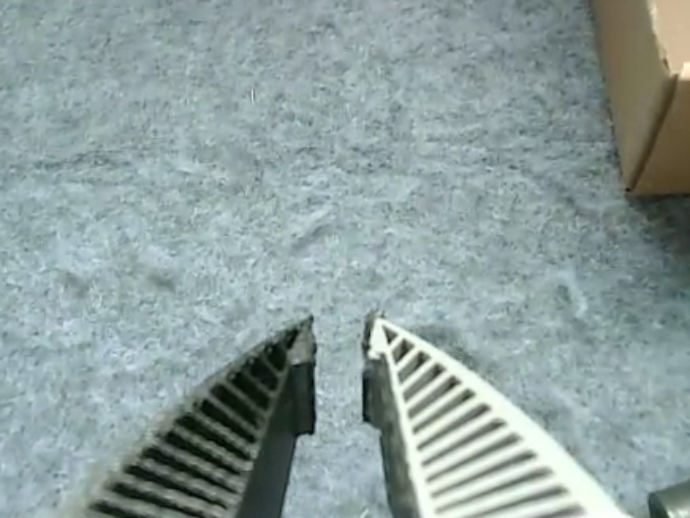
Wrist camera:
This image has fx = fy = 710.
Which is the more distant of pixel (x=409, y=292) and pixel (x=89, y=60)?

Pixel (x=89, y=60).

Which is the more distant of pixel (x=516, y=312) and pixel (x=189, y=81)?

Pixel (x=189, y=81).

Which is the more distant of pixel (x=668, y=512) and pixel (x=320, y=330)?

Pixel (x=320, y=330).

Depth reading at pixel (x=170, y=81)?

Pixel (x=170, y=81) sits about 23.2 cm away.

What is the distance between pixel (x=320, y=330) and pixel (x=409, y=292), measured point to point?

roughly 2.5 cm

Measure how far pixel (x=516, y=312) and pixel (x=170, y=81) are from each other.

Roughly 13.3 cm in a straight line.

